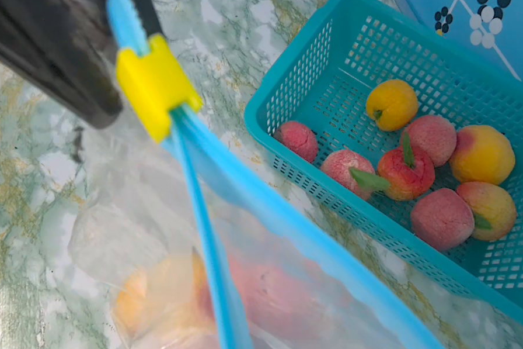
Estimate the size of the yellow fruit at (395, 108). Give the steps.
True size ≈ 6.0 cm
Edges: (377, 86), (407, 122)
Size in pixels = √((407 - 377)² + (122 - 86)²) = 47 px
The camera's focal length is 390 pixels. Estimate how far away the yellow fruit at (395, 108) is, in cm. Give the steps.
Distance from the camera = focal length × true size / size in pixels = 390 × 6.0 / 47 = 49.8 cm
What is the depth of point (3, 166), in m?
0.475
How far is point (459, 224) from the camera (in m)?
0.444
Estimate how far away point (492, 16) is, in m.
0.537
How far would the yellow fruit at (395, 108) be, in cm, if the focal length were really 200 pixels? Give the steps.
Distance from the camera = focal length × true size / size in pixels = 200 × 6.0 / 47 = 25.5 cm
